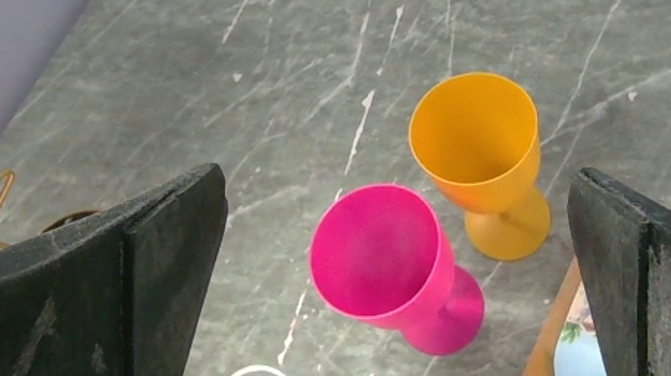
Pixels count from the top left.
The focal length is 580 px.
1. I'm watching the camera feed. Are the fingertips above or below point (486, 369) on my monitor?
above
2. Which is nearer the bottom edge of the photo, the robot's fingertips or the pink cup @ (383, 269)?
the pink cup @ (383, 269)
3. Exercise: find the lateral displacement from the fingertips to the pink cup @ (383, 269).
2.2 centimetres left
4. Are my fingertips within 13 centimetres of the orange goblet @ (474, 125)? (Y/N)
N
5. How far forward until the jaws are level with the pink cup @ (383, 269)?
9.2 centimetres
